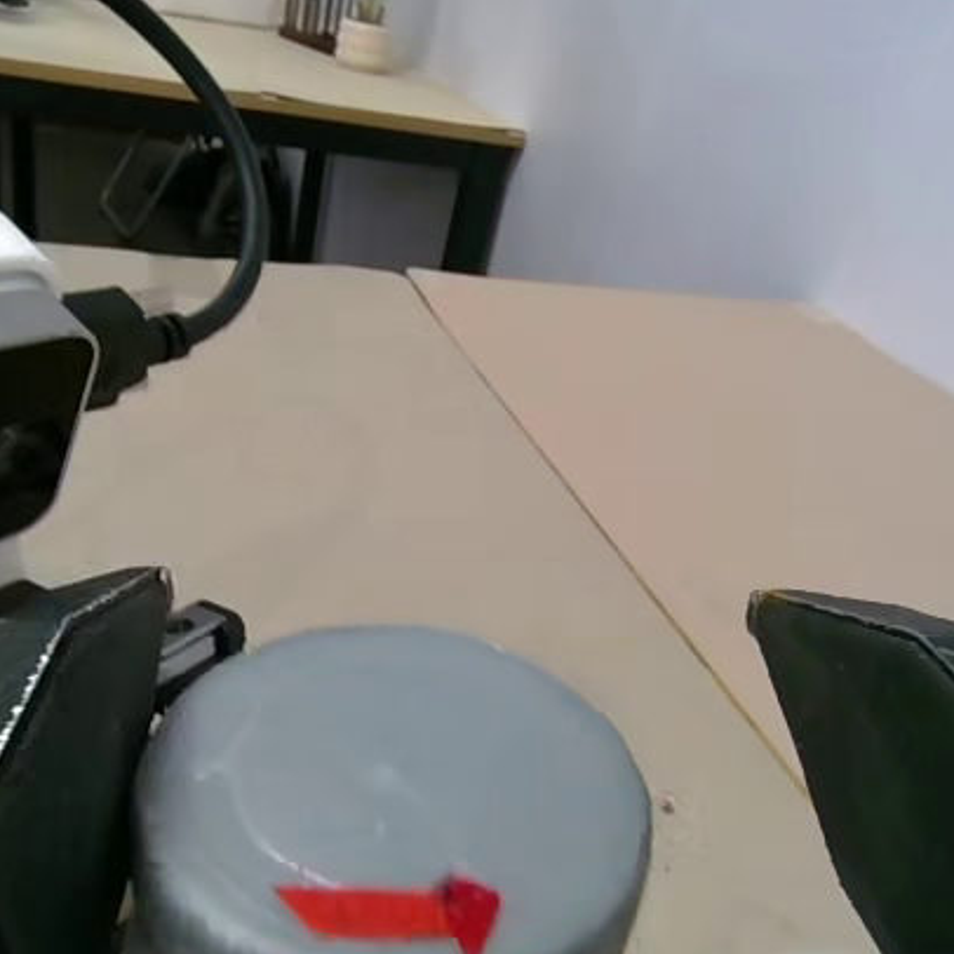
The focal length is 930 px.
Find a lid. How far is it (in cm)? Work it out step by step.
Location: (391, 835)
Opposite edges: (140, 782), (642, 885)
Span in the image = sqrt((642 - 140)^2 + (885 - 782)^2) = 512 px
Real span: about 4.1 cm
Depth = focal length * real span / span in the image = 930 * 4.1 / 512 = 7.4 cm
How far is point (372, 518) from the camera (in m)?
0.398
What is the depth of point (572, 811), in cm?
7.9
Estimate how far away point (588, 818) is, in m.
0.079
